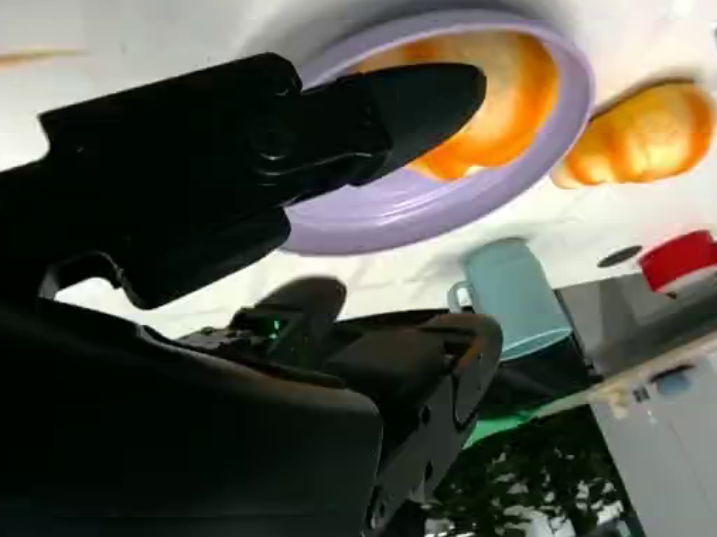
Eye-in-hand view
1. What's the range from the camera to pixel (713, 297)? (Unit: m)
About 2.034 m
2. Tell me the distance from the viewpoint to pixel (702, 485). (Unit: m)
About 2.103 m
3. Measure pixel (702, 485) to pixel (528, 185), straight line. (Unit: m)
About 2.354 m
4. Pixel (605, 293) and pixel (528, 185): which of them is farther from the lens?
Pixel (605, 293)
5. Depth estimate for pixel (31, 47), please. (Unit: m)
About 0.198 m
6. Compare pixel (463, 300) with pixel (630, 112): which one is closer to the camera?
Pixel (630, 112)
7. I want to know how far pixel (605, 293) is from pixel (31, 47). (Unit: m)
About 2.412 m
